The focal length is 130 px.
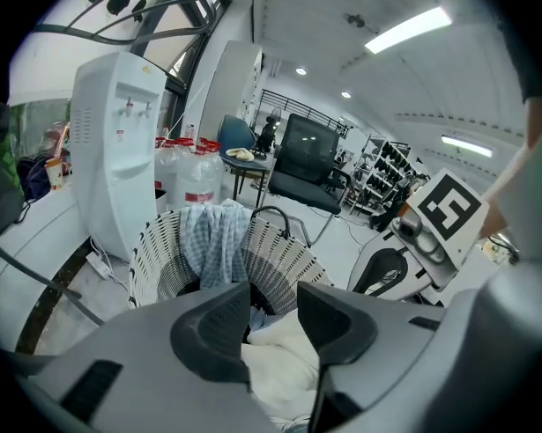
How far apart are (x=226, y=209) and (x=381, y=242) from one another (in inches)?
13.93

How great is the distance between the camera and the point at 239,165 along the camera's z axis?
101.7 cm

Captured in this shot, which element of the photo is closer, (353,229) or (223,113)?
(223,113)

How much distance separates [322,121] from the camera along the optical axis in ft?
18.494

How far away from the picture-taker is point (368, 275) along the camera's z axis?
14.8cm

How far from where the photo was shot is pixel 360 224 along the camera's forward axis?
2082mm

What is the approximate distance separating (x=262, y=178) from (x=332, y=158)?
0.673 metres

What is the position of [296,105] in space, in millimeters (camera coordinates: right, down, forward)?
(1263, -5552, 5424)

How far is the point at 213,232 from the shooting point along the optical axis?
361 mm

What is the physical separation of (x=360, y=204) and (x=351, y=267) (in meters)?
2.465

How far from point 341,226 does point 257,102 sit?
7076 mm

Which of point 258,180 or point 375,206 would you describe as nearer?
point 258,180

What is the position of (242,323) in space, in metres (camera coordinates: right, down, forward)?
(-0.022, 0.083, 0.086)

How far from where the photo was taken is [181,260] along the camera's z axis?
0.358 metres

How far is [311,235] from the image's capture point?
4.100 ft

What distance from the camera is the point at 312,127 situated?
38.55 inches

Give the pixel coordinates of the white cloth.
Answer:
[284, 354]

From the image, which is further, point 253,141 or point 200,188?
point 253,141
